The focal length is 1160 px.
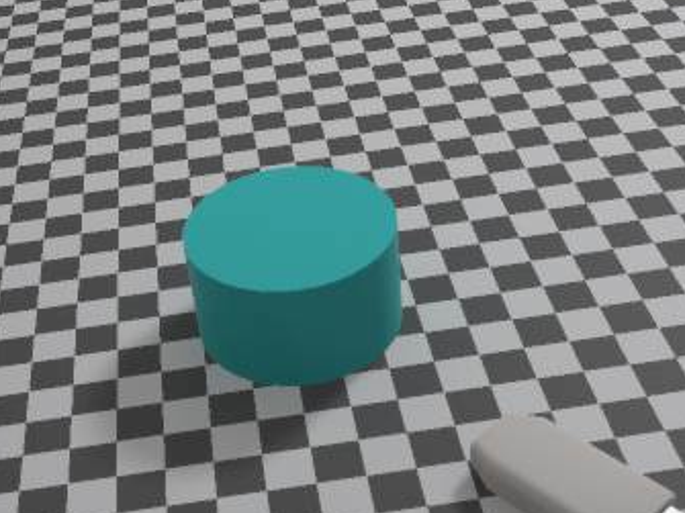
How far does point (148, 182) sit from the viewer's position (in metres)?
0.303

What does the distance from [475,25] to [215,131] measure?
0.305 feet

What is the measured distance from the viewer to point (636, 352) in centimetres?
23.8

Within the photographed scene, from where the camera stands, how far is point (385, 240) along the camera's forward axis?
23.3cm

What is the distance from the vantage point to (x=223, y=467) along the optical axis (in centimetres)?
22.0

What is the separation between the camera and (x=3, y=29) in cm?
38.8

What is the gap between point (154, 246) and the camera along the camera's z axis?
280mm

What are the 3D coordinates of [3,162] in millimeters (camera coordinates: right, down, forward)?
(-94, -26, 317)

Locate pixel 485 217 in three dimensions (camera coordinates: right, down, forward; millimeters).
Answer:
(34, -9, 280)

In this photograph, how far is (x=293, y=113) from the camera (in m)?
0.327

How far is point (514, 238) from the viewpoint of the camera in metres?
0.272
